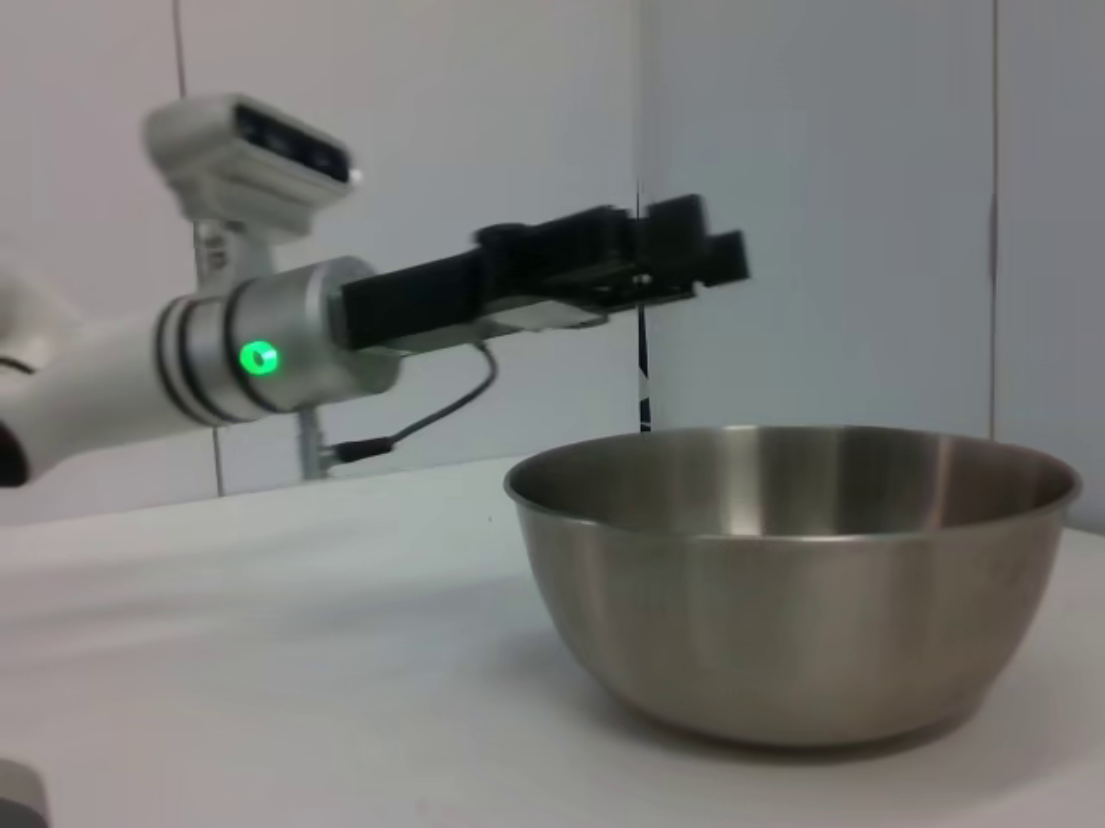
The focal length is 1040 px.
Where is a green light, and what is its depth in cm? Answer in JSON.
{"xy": [259, 357], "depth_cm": 44.7}
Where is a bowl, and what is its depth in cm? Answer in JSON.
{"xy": [788, 587], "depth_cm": 33.2}
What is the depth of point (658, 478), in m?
0.504
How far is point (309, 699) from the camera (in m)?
0.438
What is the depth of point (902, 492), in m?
0.470
